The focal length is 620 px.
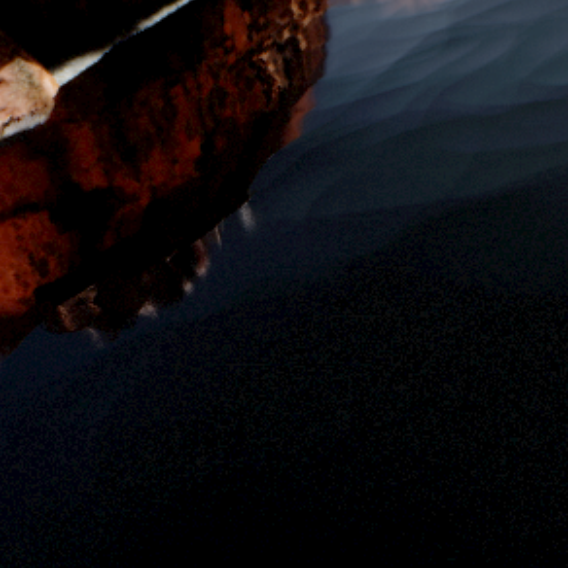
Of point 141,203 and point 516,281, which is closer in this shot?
point 516,281

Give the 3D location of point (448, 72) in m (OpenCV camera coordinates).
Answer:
(4.29, -5.43, 18.11)

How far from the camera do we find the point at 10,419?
1149 centimetres

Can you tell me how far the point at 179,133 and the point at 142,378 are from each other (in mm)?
11271

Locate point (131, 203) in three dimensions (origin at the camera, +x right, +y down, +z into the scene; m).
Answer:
(-4.31, -2.12, 17.57)

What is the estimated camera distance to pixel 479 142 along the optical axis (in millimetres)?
14723

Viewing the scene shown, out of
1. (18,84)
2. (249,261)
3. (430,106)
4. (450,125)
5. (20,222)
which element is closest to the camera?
(249,261)

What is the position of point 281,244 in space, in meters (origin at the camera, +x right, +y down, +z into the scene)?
(-0.12, -0.76, 13.75)

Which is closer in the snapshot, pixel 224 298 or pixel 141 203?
pixel 224 298

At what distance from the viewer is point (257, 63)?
23.7 metres

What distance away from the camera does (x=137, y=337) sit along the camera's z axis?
491 inches

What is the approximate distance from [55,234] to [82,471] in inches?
370

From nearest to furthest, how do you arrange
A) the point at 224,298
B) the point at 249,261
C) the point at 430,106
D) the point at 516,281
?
the point at 516,281, the point at 224,298, the point at 249,261, the point at 430,106

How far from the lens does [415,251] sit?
12182 mm

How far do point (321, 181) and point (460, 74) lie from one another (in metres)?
5.31

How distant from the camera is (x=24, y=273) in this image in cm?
1617

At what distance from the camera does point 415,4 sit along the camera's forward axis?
76.4 feet

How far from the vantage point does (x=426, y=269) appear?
11.7 metres

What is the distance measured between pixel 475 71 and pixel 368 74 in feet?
10.6

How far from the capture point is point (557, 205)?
1214 centimetres

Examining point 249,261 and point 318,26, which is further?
point 318,26

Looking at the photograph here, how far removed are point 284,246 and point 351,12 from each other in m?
14.5

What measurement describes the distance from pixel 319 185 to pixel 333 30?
35.6 feet
